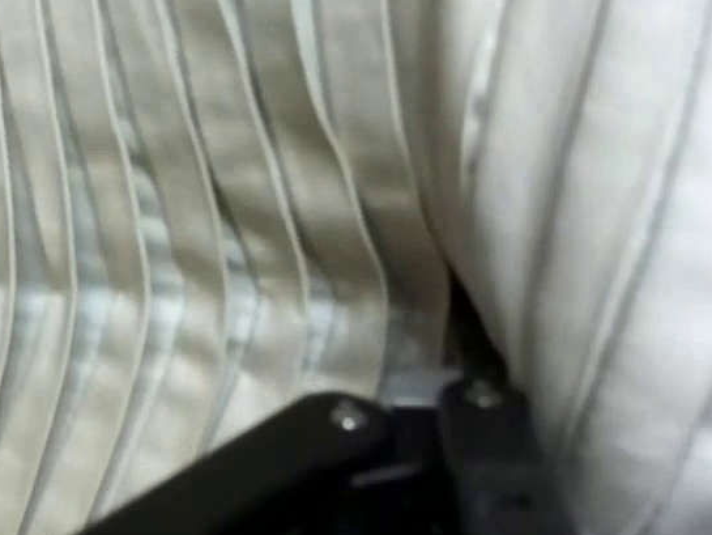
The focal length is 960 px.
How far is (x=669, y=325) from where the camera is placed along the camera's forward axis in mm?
110

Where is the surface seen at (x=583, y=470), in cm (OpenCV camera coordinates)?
(2.7, 2.5, 11.8)

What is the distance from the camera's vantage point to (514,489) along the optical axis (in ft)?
0.33

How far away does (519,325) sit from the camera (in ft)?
0.41

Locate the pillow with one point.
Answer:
(88,114)

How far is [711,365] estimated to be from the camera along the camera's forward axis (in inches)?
4.27

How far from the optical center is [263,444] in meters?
0.11

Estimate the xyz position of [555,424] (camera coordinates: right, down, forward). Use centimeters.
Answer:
(2.5, 2.0, 12.1)

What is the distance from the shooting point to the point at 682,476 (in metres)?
0.11

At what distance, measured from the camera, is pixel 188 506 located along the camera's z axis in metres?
0.10

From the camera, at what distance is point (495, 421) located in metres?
0.12
